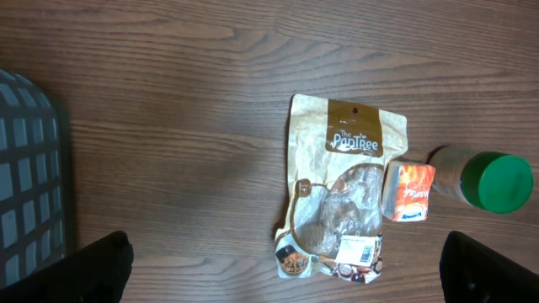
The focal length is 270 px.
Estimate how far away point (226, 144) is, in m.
0.332
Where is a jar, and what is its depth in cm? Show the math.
Pixel: (485, 178)
Edge pixels: (475, 205), (485, 151)
Size in the image = sqrt((485 - 475)^2 + (205 - 151)^2) = 55 px
True size ≈ 6.1 cm
Depth = focal length * true size / size in the image = 270 * 6.1 / 55 = 29.9 cm
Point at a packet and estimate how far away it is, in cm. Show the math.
Pixel: (347, 135)
Edge pixels: (331, 274), (352, 102)
Size in the image = sqrt((352 - 331)^2 + (274 - 102)^2) = 173 px
True size ≈ 21.4 cm
Depth = focal length * true size / size in the image = 270 * 21.4 / 173 = 33.4 cm
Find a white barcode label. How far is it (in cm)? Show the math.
Pixel: (356, 248)
Edge pixels: (353, 264), (357, 236)
Size in the image = sqrt((357 - 353)^2 + (264 - 236)^2) = 28 px
True size ≈ 3.6 cm
Depth = focal length * true size / size in the image = 270 * 3.6 / 28 = 34.7 cm
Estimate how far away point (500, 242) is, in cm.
39.8
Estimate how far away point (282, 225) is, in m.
0.351
